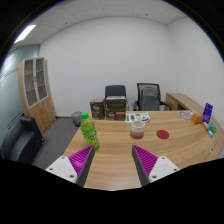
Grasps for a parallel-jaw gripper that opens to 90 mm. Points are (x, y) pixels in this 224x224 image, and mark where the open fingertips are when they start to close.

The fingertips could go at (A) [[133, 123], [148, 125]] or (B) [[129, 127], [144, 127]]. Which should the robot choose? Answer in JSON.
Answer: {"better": "B", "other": "slips"}

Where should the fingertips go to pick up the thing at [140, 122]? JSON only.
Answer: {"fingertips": [[129, 127], [145, 129]]}

